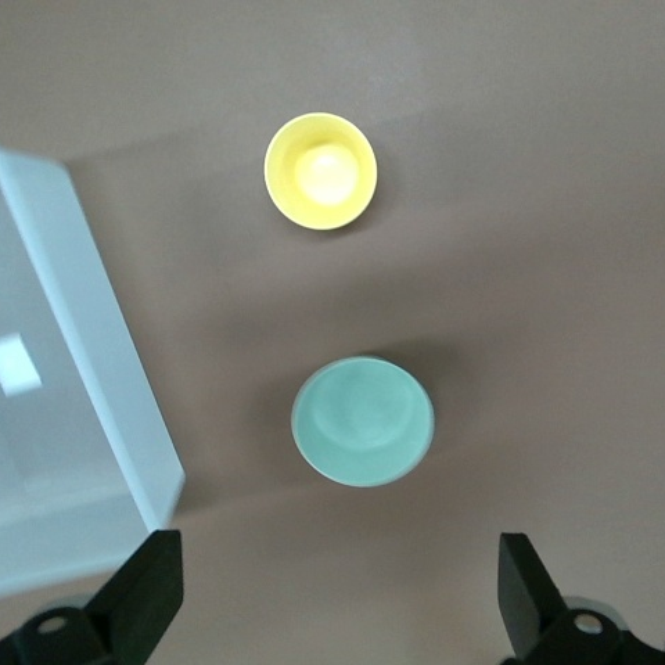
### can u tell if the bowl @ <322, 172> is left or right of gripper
Left

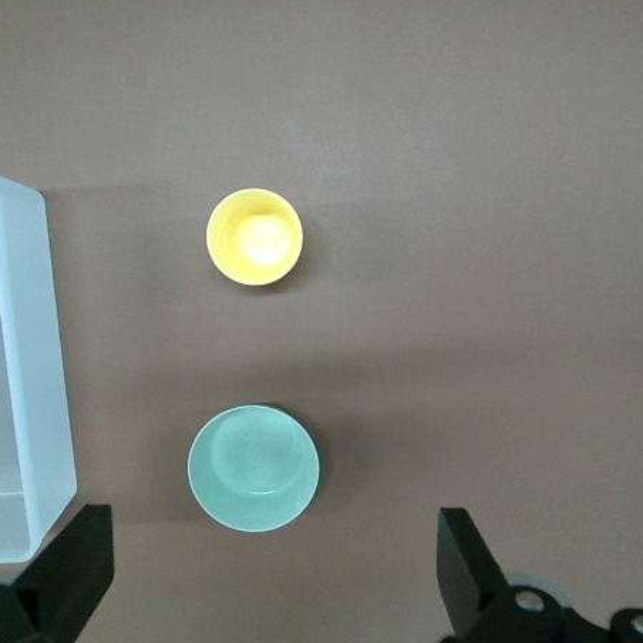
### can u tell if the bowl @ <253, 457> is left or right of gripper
Left

